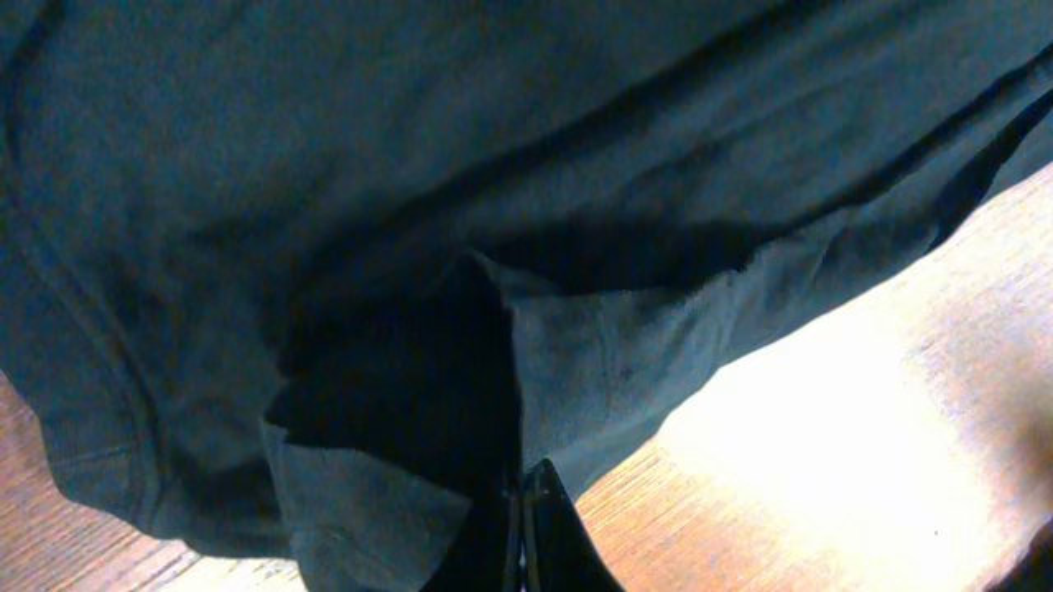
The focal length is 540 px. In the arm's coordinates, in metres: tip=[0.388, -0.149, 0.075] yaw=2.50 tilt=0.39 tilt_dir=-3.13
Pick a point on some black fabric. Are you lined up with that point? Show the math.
Black fabric: pixel (403, 227)
Where the gripper would land: (451, 356)
Offset right in the image ≈ -0.012 m
Offset up in the image ≈ 0.039 m
Image right, in the arm's axes = (cos(yaw), sin(yaw)) = (cos(2.50), sin(2.50)) = (-0.801, 0.598)
Image up, in the arm's axes = (-sin(yaw), cos(yaw)) = (-0.598, -0.801)
Move = offset right × image right + offset up × image up = -0.012 × (-0.801, 0.598) + 0.039 × (-0.598, -0.801) = (-0.014, -0.038) m
Goal = tip + move = (0.388, -0.149) + (-0.014, -0.038) = (0.374, -0.187) m
Distance to move = √((-0.014)² + (-0.038)²) = 0.040 m
Lined up (within 0.02 m)? 0.040 ≥ 0.02, so no
